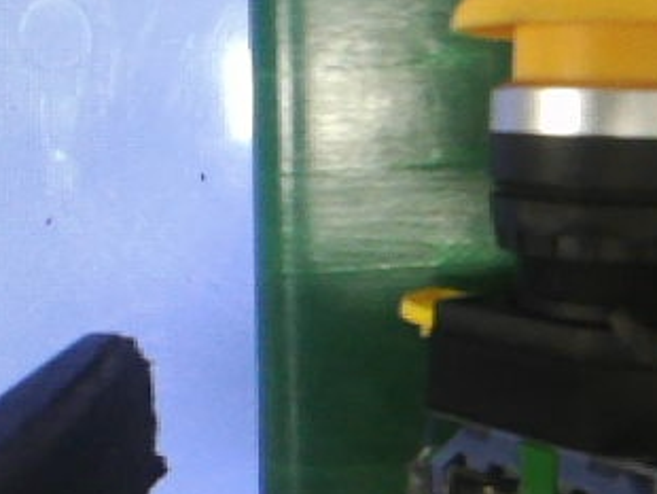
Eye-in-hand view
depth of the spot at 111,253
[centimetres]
23.6 cm

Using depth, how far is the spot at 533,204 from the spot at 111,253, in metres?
0.134 m

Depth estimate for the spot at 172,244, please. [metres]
0.233 m

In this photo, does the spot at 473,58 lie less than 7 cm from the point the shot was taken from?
No

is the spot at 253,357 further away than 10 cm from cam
Yes

